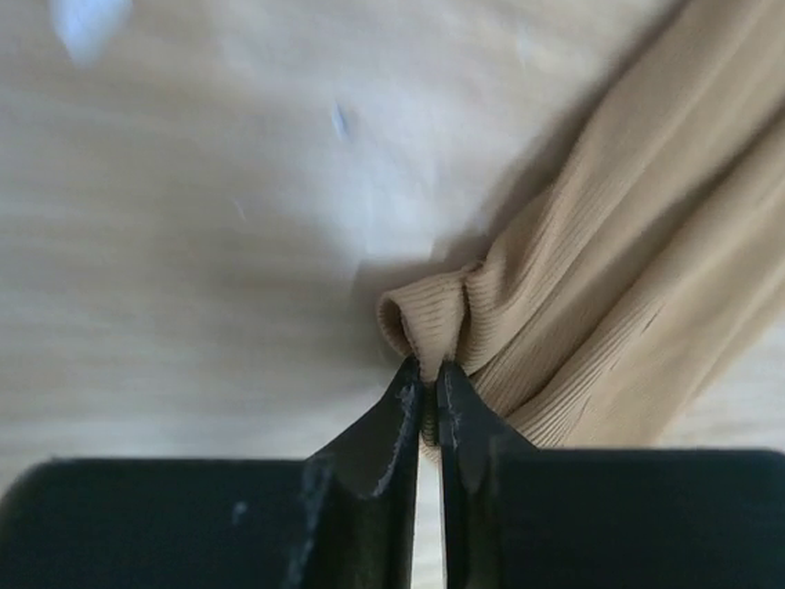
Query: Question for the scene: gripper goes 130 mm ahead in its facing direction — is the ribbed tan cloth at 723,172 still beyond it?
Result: No
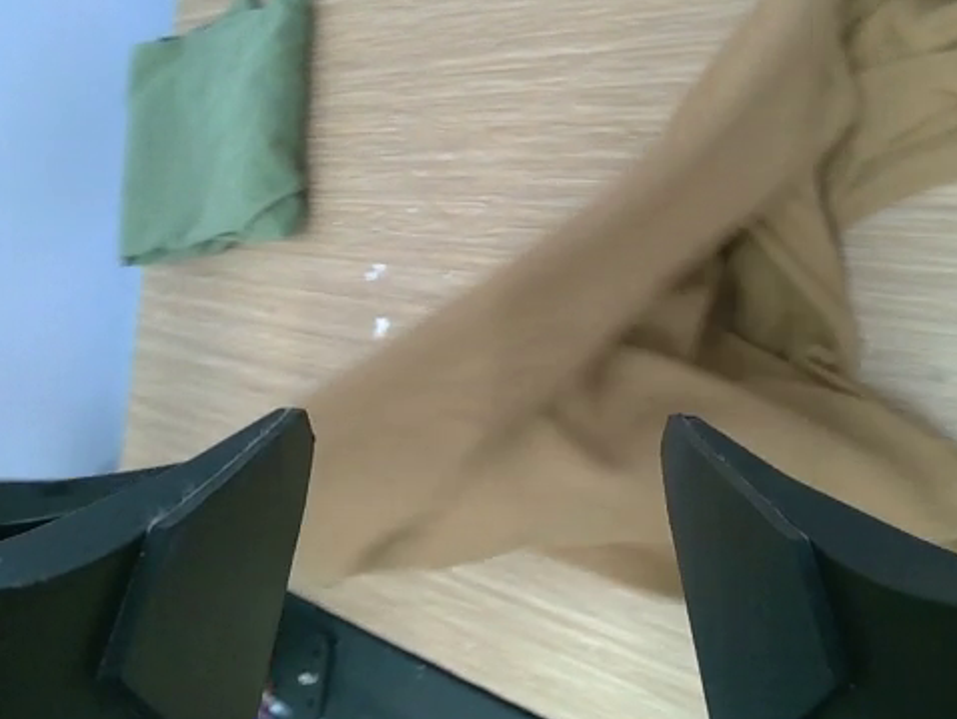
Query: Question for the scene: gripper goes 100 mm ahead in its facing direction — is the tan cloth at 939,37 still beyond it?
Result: Yes
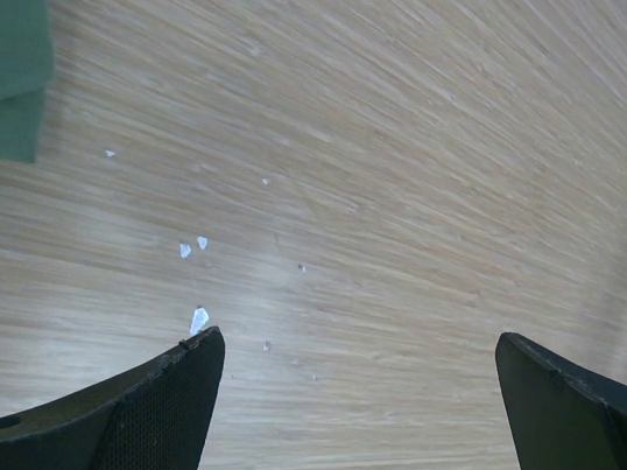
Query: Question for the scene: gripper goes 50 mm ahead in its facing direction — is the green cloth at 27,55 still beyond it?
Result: Yes
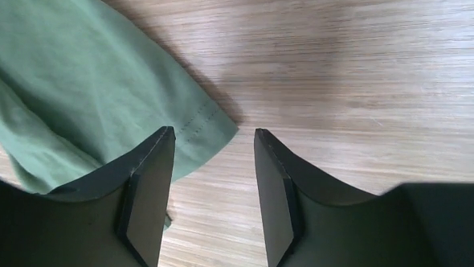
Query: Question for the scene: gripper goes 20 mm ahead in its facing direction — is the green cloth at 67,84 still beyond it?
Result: Yes
